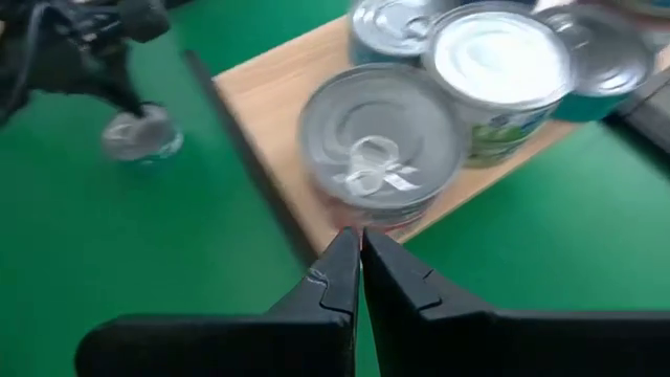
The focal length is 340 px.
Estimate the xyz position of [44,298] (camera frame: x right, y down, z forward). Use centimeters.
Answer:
(-30.6, 11.7, 35.8)

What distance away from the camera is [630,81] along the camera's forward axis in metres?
0.218

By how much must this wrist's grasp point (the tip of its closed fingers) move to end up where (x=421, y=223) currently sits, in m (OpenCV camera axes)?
(0.046, 0.004, 0.112)

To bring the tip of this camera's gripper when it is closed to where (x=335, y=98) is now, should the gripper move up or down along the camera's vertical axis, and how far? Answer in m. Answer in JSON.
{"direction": "up", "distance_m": 0.067}

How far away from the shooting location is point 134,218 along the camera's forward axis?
0.392 meters

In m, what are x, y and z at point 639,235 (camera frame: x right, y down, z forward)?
(0.320, 0.049, 0.354)

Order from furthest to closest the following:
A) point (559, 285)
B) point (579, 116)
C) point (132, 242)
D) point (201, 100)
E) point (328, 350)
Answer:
1. point (201, 100)
2. point (132, 242)
3. point (559, 285)
4. point (579, 116)
5. point (328, 350)

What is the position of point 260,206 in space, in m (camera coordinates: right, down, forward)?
(-0.083, 0.021, 0.390)

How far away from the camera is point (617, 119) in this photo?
1.348 feet

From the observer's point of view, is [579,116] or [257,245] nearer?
[579,116]

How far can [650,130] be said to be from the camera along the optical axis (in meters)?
0.391

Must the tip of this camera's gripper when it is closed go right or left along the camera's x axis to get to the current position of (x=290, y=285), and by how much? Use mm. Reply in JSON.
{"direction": "left", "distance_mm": 55}

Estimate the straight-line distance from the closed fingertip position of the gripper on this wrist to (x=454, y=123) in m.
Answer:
0.102

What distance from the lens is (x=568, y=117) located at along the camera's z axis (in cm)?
24.5

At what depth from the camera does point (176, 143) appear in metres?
0.423

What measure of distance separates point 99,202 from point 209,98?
7.34 inches

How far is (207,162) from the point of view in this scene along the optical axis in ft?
1.373

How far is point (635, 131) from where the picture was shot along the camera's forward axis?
401mm

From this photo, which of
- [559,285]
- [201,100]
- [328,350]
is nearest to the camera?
[328,350]

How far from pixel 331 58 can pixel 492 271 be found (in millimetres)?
261

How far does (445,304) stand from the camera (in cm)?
6.2

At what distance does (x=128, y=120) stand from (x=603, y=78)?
460mm

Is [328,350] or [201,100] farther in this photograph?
[201,100]

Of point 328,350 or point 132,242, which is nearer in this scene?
point 328,350

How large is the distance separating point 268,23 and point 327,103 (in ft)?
1.321

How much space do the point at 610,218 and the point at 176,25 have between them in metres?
0.636

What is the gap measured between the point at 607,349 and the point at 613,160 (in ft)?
1.527
